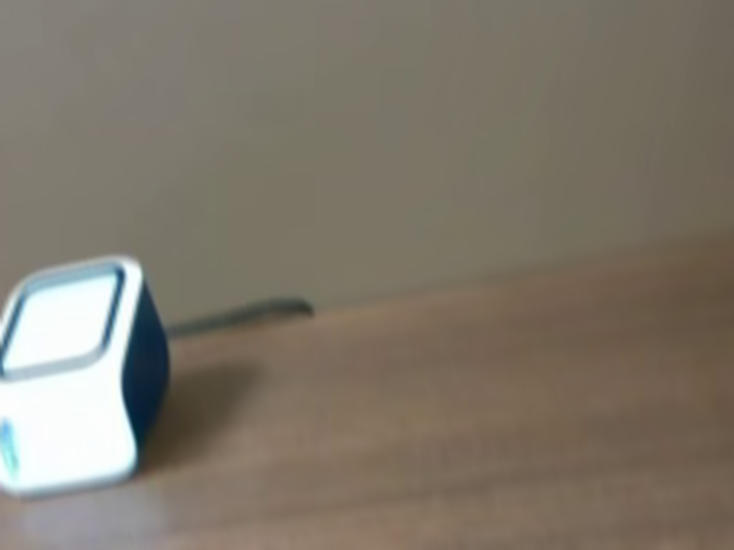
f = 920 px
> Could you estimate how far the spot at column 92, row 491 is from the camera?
20 inches, roughly.
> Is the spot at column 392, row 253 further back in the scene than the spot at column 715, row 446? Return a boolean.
true
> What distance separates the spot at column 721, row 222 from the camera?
24 inches or so.
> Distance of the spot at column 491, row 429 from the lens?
The depth is 18 inches.
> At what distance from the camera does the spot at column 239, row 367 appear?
About 24 inches from the camera.
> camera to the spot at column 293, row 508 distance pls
17 inches from the camera.
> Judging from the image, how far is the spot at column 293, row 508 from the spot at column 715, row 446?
Estimated: 8 inches.
